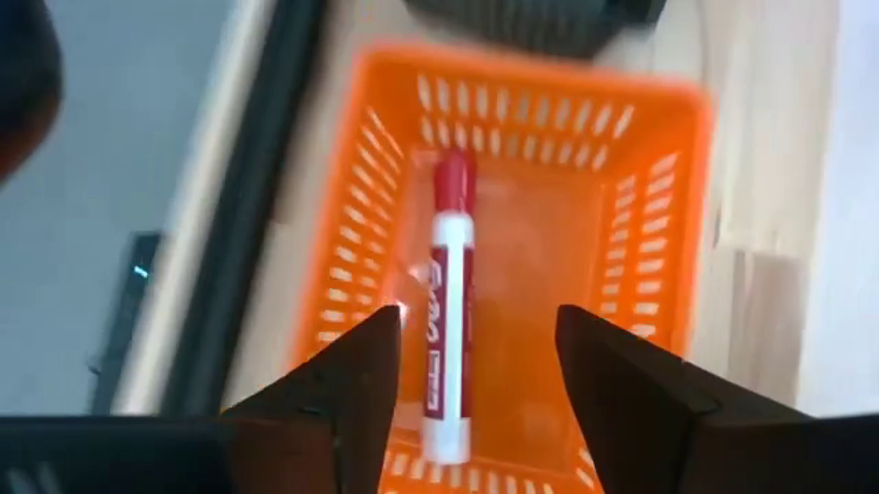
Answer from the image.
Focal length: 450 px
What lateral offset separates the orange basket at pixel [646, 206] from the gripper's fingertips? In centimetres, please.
6.1 centimetres right.

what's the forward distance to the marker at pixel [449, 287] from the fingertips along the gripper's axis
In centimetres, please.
5.7 centimetres.

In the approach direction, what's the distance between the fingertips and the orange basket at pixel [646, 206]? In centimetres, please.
5.5 centimetres.

